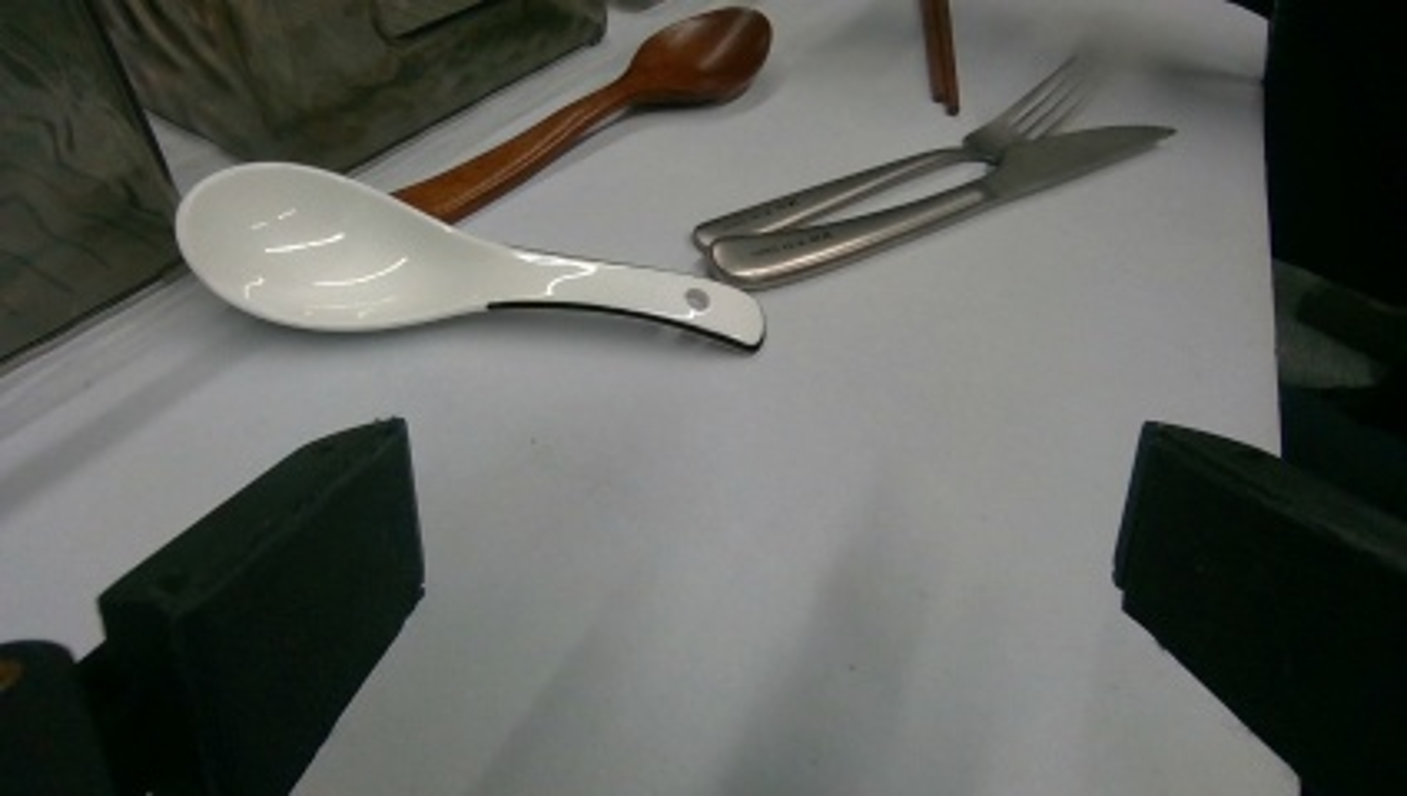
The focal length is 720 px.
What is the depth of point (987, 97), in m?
0.31
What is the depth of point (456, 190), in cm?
20.4
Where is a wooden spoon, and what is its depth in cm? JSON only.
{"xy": [695, 61], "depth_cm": 25.5}
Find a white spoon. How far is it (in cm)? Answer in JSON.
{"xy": [306, 247], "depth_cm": 17.1}
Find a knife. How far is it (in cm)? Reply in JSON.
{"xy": [758, 260], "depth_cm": 20.5}
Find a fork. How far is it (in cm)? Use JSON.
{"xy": [1046, 107], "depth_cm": 30.8}
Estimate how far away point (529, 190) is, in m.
0.22
